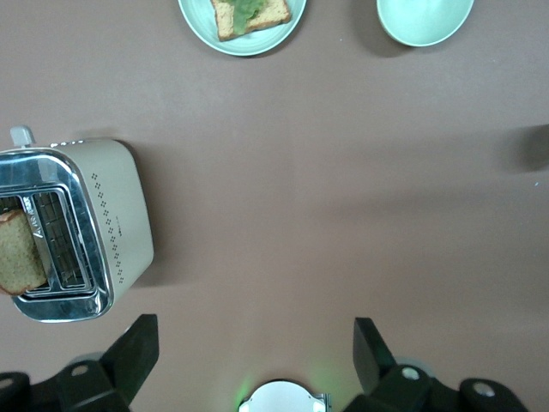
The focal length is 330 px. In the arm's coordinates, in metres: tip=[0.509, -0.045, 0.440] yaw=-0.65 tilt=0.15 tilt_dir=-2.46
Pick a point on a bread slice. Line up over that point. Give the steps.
Bread slice: pixel (18, 254)
Where the gripper would land: (280, 186)
Error right in the image ≈ -0.342 m
Error up in the image ≈ -0.052 m
Image right, in the arm's axes = (cos(yaw), sin(yaw)) = (cos(-0.65), sin(-0.65)) = (0.796, -0.605)
Image up, in the arm's axes = (-sin(yaw), cos(yaw)) = (0.605, 0.796)
Move = error right × image right + error up × image up = -0.342 × (0.796, -0.605) + (-0.052) × (0.605, 0.796) = (-0.304, 0.166) m
Target = tip + move = (0.509, -0.045) + (-0.304, 0.166) = (0.205, 0.121) m
Length of the move = √((-0.304)² + 0.166²) = 0.346 m
Already lined up (within 0.02 m)? 0.346 ≥ 0.02, so no
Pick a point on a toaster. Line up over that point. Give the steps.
Toaster: pixel (120, 222)
Where the gripper would land: (280, 186)
Error right in the image ≈ -0.241 m
Error up in the image ≈ -0.032 m
Image right, in the arm's axes = (cos(yaw), sin(yaw)) = (cos(-0.65), sin(-0.65)) = (0.796, -0.605)
Image up, in the arm's axes = (-sin(yaw), cos(yaw)) = (0.605, 0.796)
Move = error right × image right + error up × image up = -0.241 × (0.796, -0.605) + (-0.032) × (0.605, 0.796) = (-0.211, 0.120) m
Target = tip + move = (0.509, -0.045) + (-0.211, 0.120) = (0.298, 0.075) m
Length of the move = √((-0.211)² + 0.120²) = 0.243 m
Already lined up (within 0.02 m)? 0.243 ≥ 0.02, so no
